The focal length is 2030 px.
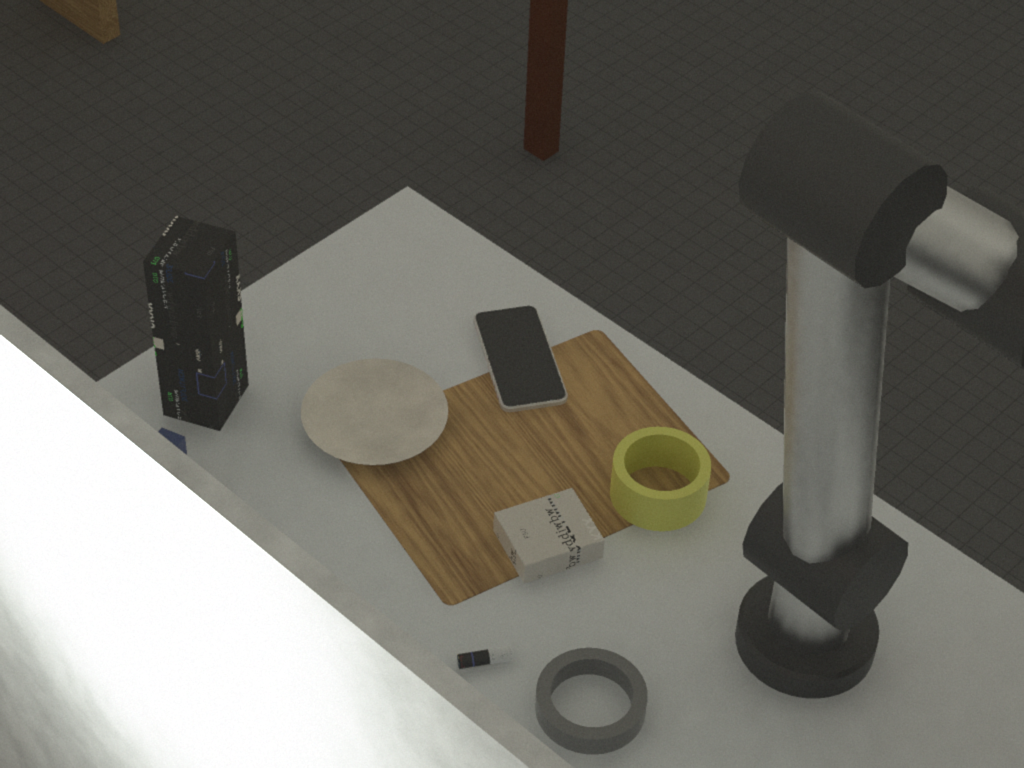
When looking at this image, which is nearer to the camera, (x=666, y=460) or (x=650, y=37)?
(x=666, y=460)

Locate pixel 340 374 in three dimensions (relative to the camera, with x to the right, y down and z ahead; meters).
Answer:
(-0.180, -0.010, 2.133)

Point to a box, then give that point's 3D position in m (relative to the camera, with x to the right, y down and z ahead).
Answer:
[548, 535], at (0.035, 0.147, 1.970)

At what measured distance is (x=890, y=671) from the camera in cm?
190.6

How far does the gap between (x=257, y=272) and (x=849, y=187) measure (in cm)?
203.3

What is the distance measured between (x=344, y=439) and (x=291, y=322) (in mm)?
190

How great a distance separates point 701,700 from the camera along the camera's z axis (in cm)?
187.6

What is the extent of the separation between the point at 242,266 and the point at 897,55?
4.333ft

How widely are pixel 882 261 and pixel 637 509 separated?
0.620 meters

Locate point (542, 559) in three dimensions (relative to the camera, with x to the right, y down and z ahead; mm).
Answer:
(29, 168, 1948)

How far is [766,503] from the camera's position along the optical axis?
1809 millimetres

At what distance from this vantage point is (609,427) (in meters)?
2.112

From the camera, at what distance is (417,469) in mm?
2062

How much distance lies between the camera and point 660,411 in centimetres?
213.1

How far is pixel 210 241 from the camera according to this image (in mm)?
1975

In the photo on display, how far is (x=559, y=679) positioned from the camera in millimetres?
1877

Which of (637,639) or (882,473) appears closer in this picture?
(637,639)

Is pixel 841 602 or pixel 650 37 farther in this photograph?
pixel 650 37
